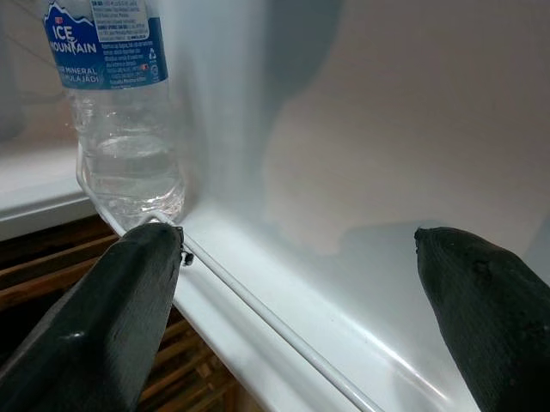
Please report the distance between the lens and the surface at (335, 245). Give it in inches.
7.5 in.
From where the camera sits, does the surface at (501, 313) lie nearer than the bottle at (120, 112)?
Yep.
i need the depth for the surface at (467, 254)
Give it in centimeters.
7.6 cm.
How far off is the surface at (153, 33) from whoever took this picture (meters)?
0.198 m.
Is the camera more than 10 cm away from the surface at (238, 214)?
Yep.
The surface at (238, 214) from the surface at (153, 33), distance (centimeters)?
12.6 cm.
